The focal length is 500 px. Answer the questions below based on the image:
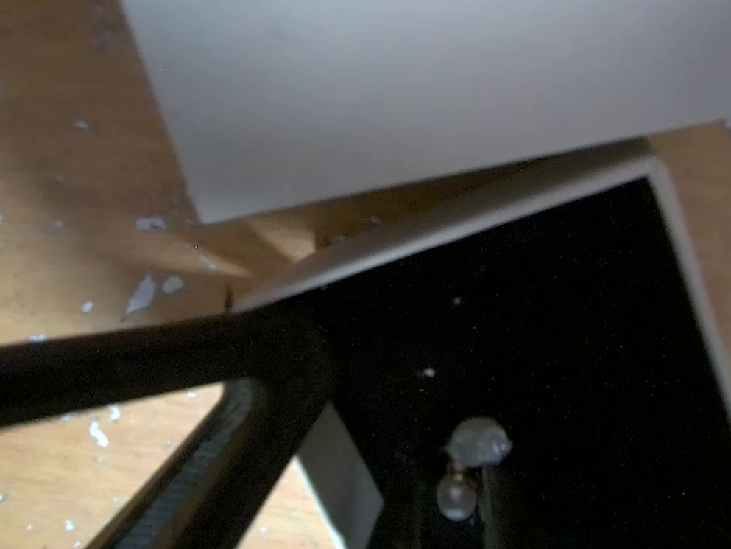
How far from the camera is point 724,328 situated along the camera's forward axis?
9.3 cm

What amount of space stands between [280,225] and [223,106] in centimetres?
4.8

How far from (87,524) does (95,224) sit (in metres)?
0.103

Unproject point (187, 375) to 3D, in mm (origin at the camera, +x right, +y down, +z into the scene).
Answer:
(-25, 13, 77)

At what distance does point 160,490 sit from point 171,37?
6.8 centimetres

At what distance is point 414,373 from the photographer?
0.323 ft

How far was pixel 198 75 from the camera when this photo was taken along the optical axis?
2.68 inches

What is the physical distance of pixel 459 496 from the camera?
0.090m

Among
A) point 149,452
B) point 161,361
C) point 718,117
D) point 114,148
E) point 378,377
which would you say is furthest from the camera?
point 149,452

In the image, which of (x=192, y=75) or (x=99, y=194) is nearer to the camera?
(x=192, y=75)

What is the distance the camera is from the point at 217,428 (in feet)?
0.306

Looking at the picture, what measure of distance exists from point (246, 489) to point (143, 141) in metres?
0.076

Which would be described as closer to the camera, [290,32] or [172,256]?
[290,32]

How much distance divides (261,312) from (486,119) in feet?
0.166

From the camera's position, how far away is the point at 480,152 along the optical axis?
0.199 ft

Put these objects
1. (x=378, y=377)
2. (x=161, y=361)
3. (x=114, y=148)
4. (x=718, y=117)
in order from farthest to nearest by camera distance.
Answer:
(x=114, y=148), (x=378, y=377), (x=161, y=361), (x=718, y=117)

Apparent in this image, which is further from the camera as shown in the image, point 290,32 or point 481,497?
point 481,497

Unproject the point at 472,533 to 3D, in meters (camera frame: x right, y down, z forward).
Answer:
(0.022, 0.046, 0.100)

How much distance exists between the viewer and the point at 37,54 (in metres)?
0.118

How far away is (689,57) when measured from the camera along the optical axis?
0.049 m

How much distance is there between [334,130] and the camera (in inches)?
2.58

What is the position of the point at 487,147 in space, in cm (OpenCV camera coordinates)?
(1.6, -1.5, 6.0)

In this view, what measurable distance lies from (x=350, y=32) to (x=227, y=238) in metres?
0.072
